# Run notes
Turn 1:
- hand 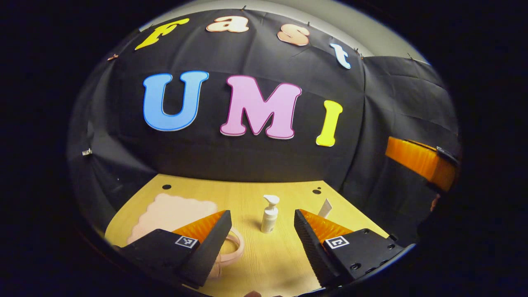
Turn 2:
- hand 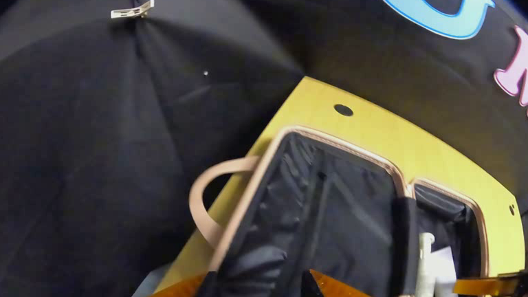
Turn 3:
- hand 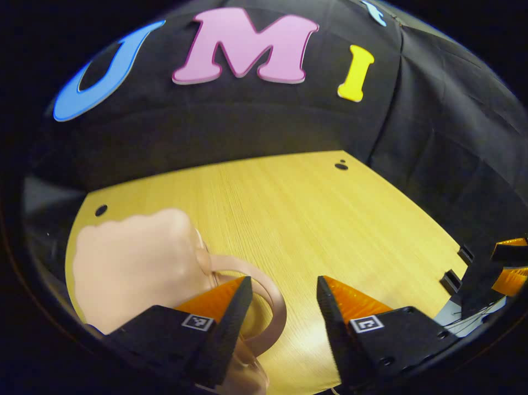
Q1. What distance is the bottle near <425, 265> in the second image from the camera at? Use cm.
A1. I'd say 22.4 cm.

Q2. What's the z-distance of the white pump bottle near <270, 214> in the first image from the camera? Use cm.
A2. It's about 35.5 cm away.

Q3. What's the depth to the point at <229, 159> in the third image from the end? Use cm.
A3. Roughly 64.9 cm from the viewpoint.

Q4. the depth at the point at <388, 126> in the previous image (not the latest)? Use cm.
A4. The point at <388, 126> in the previous image (not the latest) sits about 54.0 cm away.

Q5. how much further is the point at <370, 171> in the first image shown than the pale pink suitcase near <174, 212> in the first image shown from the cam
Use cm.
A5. 38.1 cm, approximately.

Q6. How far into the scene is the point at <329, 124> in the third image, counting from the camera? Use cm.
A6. Maybe 56.9 cm.

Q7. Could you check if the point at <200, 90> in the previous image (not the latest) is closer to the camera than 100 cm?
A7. Yep.

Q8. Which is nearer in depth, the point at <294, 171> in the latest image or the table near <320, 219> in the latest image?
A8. That's the table near <320, 219> in the latest image.

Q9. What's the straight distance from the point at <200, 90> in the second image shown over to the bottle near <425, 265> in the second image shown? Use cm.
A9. Estimated: 62.5 cm.

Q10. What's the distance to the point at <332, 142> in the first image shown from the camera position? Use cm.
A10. 75.5 cm from the camera.

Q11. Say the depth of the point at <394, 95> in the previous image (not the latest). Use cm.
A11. Looks like 54.7 cm.

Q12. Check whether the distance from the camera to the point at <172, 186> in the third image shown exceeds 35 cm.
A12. Yep.

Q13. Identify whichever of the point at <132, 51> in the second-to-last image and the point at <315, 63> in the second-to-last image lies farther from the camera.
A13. I think the point at <315, 63> in the second-to-last image.

